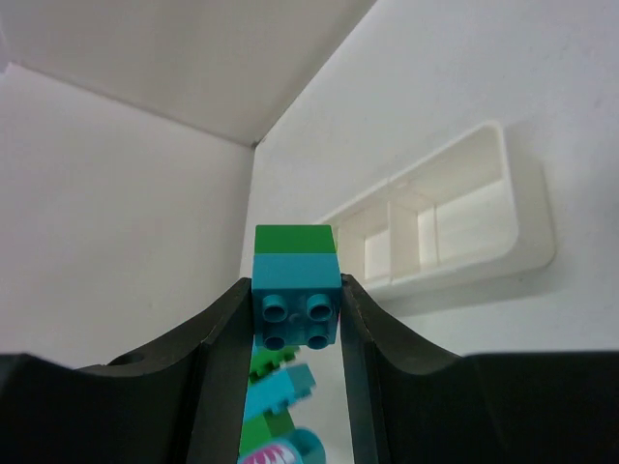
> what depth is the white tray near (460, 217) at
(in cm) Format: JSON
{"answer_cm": 33.4}
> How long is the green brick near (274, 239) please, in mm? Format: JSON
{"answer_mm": 31}
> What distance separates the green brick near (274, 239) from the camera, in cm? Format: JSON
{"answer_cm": 15.5}
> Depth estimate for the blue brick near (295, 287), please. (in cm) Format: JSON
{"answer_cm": 13.2}
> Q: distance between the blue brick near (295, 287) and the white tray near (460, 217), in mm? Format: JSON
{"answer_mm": 247}
